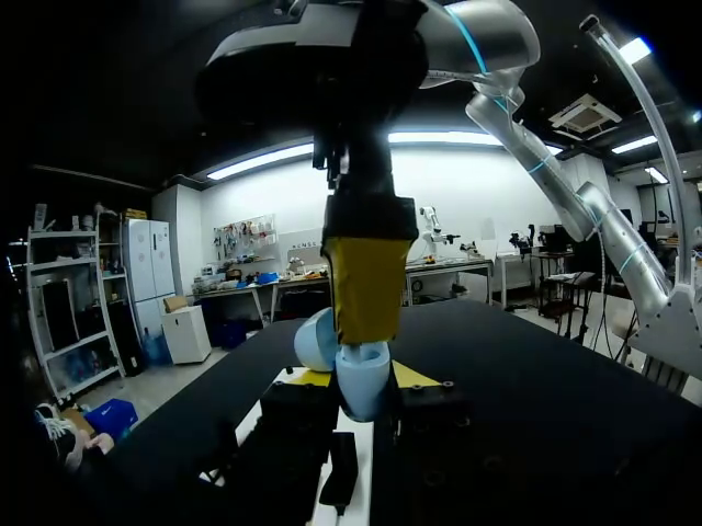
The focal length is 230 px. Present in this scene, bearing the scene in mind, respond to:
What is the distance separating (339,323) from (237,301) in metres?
3.530

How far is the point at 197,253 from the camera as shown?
3.052 m

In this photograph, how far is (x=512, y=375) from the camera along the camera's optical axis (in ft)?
0.839

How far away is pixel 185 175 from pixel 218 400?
157.94 inches

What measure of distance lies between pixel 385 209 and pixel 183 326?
277.9 cm

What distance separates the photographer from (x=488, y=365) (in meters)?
0.300

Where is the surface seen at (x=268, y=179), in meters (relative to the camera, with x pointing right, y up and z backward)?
(-1.521, 1.491, -3.114)

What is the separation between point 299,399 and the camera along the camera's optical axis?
0.066 m

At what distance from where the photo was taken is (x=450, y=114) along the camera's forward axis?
249.5cm

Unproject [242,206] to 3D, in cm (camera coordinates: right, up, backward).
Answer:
(-193.8, 108.5, -313.6)

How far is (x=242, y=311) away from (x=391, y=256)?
11.559ft

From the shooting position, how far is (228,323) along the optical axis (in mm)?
2543

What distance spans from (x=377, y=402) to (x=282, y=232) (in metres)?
3.344

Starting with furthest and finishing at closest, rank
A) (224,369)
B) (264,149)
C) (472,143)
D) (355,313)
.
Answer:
(472,143)
(264,149)
(224,369)
(355,313)

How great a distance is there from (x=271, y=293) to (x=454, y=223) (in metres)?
2.718

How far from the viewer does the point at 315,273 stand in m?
2.822

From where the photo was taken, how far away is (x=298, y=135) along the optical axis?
260.1 centimetres

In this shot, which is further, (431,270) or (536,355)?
(431,270)

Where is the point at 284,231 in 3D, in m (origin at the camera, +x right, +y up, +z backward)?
(-1.178, 0.632, -3.129)

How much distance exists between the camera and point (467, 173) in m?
3.017

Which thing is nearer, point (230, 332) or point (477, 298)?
point (230, 332)

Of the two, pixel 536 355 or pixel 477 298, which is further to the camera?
pixel 477 298

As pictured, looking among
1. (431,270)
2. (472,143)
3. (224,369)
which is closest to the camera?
(224,369)
